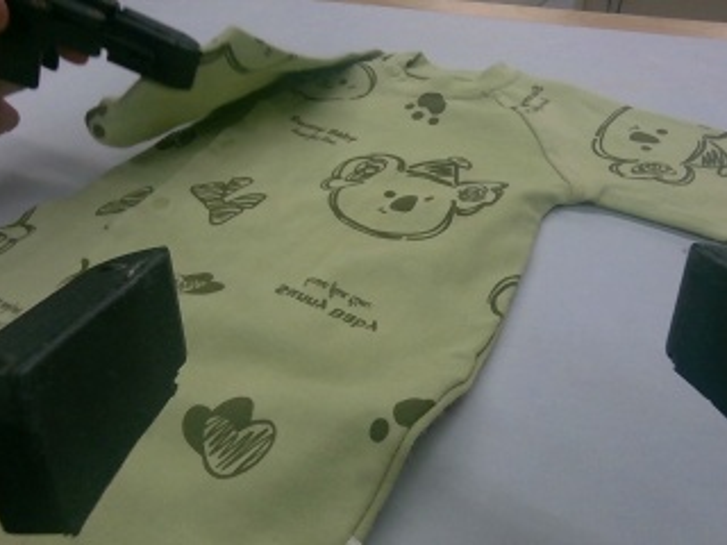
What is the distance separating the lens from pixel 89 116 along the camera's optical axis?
0.29 metres

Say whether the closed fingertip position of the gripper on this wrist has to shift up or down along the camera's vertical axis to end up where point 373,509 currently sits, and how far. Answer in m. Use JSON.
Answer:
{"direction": "down", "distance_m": 0.061}

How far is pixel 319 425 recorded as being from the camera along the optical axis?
0.515ft

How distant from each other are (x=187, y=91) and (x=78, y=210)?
0.299 ft

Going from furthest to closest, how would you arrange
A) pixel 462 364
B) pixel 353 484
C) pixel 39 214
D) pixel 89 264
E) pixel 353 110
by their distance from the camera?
pixel 353 110 → pixel 39 214 → pixel 89 264 → pixel 462 364 → pixel 353 484

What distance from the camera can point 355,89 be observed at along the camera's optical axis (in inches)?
13.46

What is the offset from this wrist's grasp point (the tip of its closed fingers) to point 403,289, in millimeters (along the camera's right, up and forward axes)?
(2, -1, 98)

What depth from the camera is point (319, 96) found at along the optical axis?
33.8cm

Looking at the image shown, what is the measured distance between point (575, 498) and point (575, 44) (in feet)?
1.15

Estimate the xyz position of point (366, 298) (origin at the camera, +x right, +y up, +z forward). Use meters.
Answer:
(0.002, -0.011, 0.208)

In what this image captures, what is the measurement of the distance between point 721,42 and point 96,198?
43.4cm

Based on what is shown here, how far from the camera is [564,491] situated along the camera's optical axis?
0.467 feet

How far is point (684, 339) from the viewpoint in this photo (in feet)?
0.27

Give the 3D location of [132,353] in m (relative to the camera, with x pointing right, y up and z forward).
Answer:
(-0.034, -0.012, 0.075)

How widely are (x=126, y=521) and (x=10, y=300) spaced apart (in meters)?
0.12

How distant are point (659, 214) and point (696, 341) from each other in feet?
0.55

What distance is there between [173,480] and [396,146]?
0.21 metres

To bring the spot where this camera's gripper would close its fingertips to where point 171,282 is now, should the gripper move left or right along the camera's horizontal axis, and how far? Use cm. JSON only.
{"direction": "left", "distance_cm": 4.7}

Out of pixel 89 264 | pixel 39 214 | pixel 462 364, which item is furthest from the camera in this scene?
pixel 39 214

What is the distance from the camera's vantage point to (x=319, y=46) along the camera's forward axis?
0.42 m

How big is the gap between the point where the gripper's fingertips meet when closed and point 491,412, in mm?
72

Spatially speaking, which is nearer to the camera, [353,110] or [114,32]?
[114,32]

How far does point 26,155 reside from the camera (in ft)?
1.09

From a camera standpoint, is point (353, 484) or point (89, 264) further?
point (89, 264)

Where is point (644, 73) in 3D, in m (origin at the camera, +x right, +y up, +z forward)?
(0.191, 0.135, 0.324)

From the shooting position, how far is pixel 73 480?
63mm

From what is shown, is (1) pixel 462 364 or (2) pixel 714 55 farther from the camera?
(2) pixel 714 55
